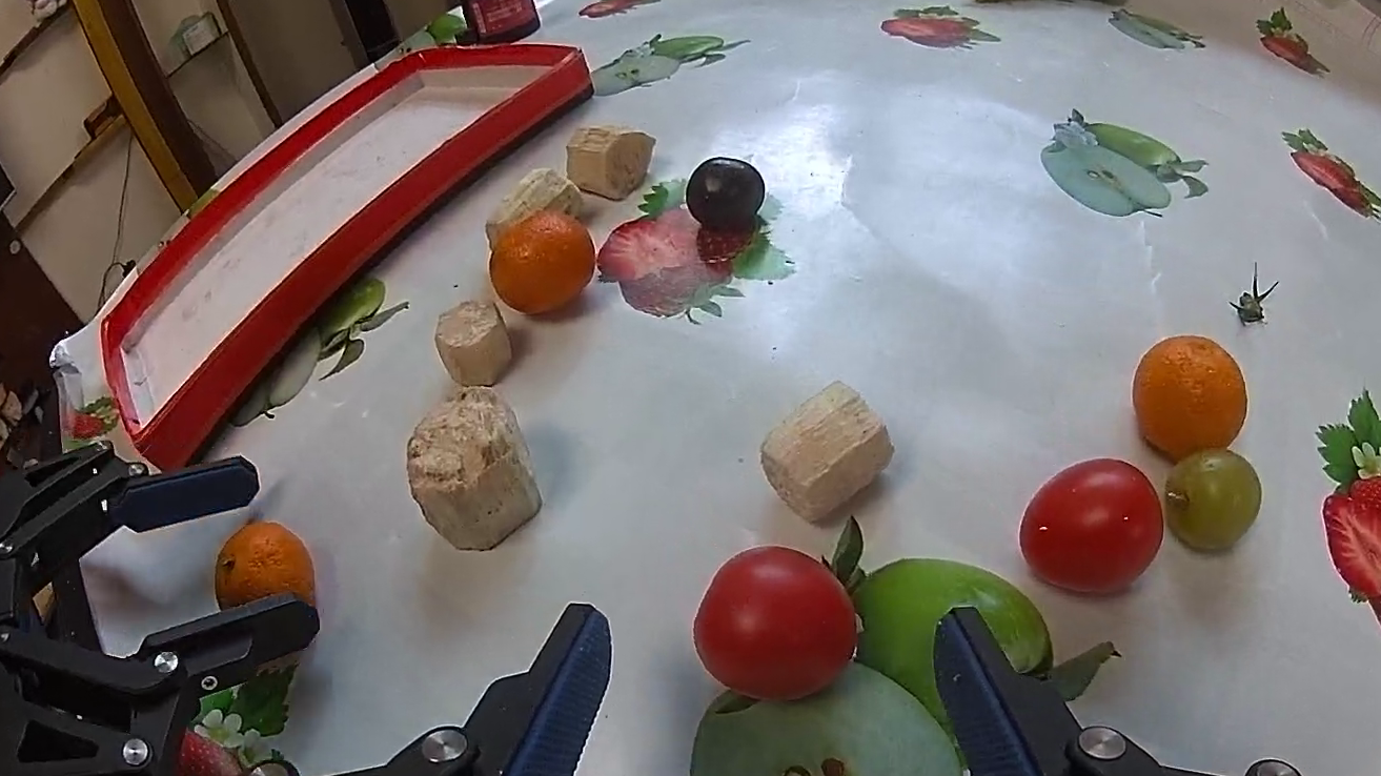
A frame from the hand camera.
Prompt: Assuming identical actual sizes, which would cover fewer pixels: the red tomato located at (x=775, y=623) or the dark plum?
[a] the dark plum
[b] the red tomato
Response: [a] the dark plum

Prompt: Which of the red tomato located at (x=775, y=623) or the dark plum survives longer if the picture is cropped upward from its bottom?
[a] the dark plum
[b] the red tomato
Response: [a] the dark plum

Prompt: If the only one of the dark plum and the red tomato located at (x=775, y=623) left unmoved is the one nearest the lens, is the red tomato located at (x=775, y=623) left unmoved?
[a] yes
[b] no
Response: [a] yes

